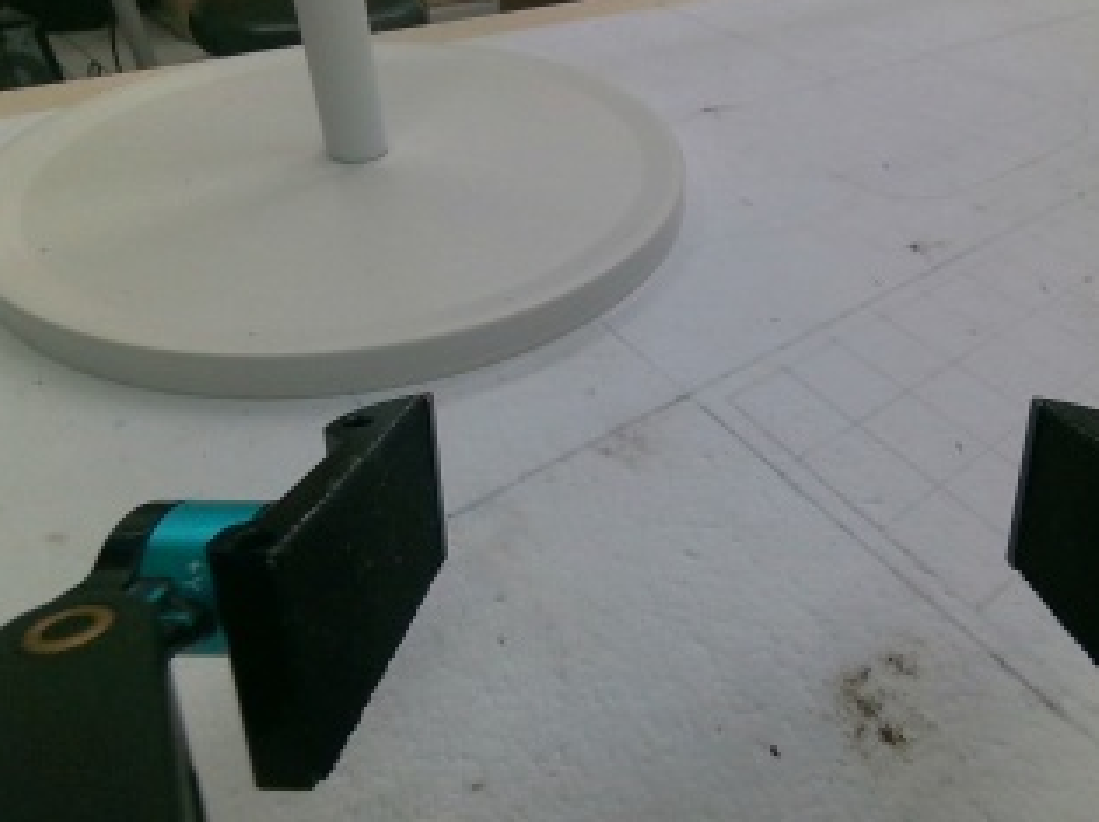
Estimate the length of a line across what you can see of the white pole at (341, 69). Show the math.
Actual span ≈ 1.7 cm
Endpoints: (312, 76), (371, 64)
Apparent span = √((371 − 312)² + (76 − 64)²) = 60 px
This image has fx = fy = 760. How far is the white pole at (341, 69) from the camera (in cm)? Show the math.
Distance from the camera = focal length × actual span ÷ apparent span = 760 × 1.7 ÷ 60 = 21.5 cm
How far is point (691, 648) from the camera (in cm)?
13.6
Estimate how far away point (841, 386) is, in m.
0.192
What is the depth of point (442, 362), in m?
0.183
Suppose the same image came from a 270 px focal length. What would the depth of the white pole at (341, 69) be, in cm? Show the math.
Distance from the camera = focal length × actual span ÷ apparent span = 270 × 1.7 ÷ 60 = 7.7 cm
